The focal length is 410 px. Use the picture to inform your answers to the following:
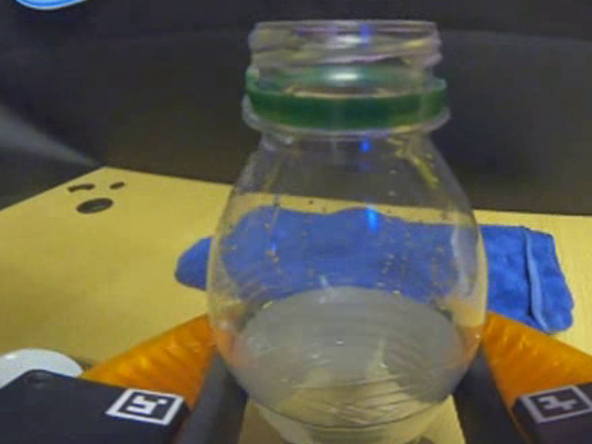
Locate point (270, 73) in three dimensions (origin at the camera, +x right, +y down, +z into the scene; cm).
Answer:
(-0.5, -3.2, 7.3)

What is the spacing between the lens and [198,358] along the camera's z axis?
112 mm

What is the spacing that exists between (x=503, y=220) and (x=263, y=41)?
1.430ft

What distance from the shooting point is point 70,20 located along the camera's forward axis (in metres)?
0.415

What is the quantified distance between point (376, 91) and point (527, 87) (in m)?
0.345

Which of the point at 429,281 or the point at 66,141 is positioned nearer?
the point at 429,281

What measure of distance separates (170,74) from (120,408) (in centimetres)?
47.5

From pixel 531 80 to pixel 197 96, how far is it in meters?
0.382

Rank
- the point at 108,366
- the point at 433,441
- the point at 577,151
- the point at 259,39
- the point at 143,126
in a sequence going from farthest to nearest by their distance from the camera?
the point at 143,126, the point at 577,151, the point at 433,441, the point at 108,366, the point at 259,39

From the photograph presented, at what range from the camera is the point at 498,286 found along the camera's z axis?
30.4 centimetres

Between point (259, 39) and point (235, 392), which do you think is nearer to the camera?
point (259, 39)

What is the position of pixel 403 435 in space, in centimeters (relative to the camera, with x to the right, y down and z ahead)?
(3.0, 7.8, 10.7)

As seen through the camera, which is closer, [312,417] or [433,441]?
[312,417]

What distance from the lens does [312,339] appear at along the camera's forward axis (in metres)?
0.085

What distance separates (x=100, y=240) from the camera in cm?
47.7

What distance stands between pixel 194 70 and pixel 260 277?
1.418ft

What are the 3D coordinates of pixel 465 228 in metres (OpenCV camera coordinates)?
(0.038, 0.002, 0.086)

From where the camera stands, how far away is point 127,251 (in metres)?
0.454

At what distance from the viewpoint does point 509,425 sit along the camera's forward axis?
0.071 m

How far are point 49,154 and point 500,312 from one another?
0.661m

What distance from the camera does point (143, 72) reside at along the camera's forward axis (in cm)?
47.1

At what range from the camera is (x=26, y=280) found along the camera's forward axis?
39.7 centimetres

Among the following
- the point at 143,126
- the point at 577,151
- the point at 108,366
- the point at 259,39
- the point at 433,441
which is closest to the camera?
the point at 259,39
